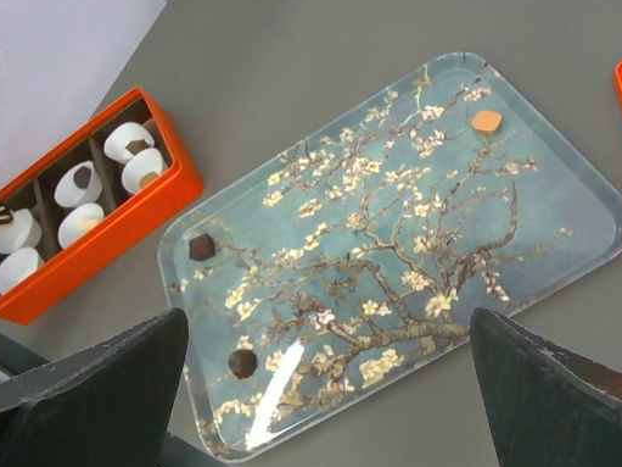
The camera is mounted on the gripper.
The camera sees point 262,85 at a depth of 69 centimeters.
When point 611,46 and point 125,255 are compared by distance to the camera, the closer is point 611,46.
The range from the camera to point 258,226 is 57 centimeters.
